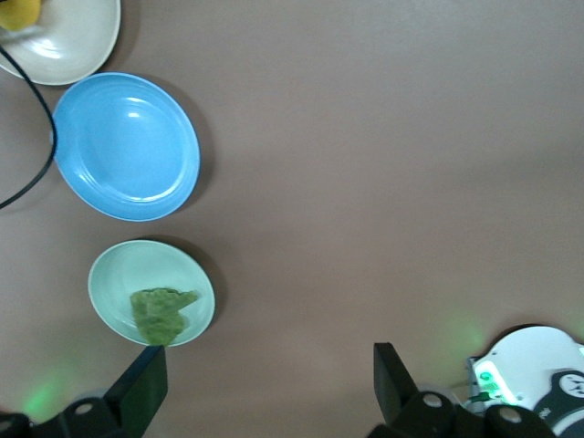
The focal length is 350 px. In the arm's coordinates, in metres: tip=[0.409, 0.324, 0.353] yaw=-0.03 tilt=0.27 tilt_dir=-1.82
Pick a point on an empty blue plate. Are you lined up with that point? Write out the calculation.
Empty blue plate: at (128, 147)
Where the gripper would land: (298, 168)
Gap right in the image ≈ -0.232 m
Gap up in the image ≈ 0.032 m
Image right, in the arm's axes = (cos(yaw), sin(yaw)) = (cos(-0.03), sin(-0.03)) = (1.000, -0.030)
Image up, in the arm's axes = (-sin(yaw), cos(yaw)) = (0.030, 1.000)
Move = gap right · image right + gap up · image up = -0.232 · (1.000, -0.030) + 0.032 · (0.030, 1.000) = (-0.231, 0.039) m
Goal = tip + move = (0.409, 0.324) + (-0.231, 0.039) = (0.178, 0.363) m
Distance to move = √((-0.231)² + 0.039²) = 0.234 m
Lined up (within 0.02 m)? 0.234 ≥ 0.02, so no
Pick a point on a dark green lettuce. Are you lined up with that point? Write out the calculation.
Dark green lettuce: at (161, 315)
Where the gripper would land: (298, 168)
Gap right in the image ≈ -0.214 m
Gap up in the image ≈ -0.224 m
Image right, in the arm's axes = (cos(yaw), sin(yaw)) = (cos(-0.03), sin(-0.03)) = (1.000, -0.030)
Image up, in the arm's axes = (-sin(yaw), cos(yaw)) = (0.030, 1.000)
Move = gap right · image right + gap up · image up = -0.214 · (1.000, -0.030) + (-0.224) · (0.030, 1.000) = (-0.221, -0.218) m
Goal = tip + move = (0.409, 0.324) + (-0.221, -0.218) = (0.188, 0.106) m
Distance to move = √((-0.221)² + (-0.218)²) = 0.310 m
Lined up (within 0.02 m)? 0.310 ≥ 0.02, so no
